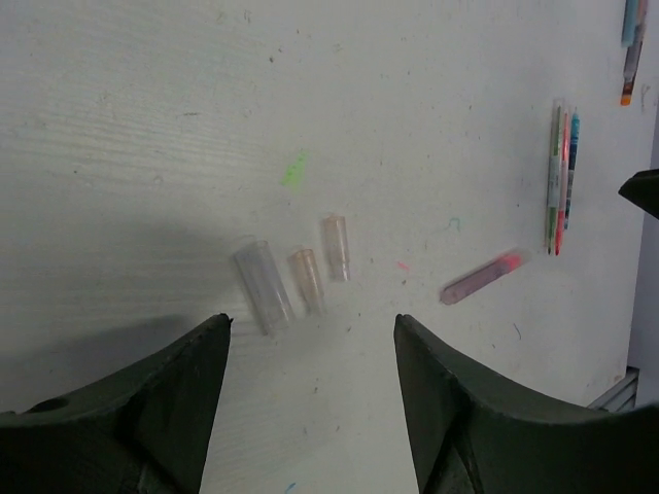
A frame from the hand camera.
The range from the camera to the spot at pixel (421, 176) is 24.9 centimetres.
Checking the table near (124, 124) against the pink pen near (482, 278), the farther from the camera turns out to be the pink pen.
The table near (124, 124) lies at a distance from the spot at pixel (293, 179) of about 7.3 centimetres.
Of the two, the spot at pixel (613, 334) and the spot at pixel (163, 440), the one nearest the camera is the spot at pixel (163, 440).
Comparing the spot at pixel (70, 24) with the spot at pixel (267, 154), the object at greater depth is the spot at pixel (267, 154).
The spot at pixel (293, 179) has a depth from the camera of 18.6 centimetres.
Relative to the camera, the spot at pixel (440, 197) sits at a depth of 26.4 centimetres.
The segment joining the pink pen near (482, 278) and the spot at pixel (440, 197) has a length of 7.7 centimetres.
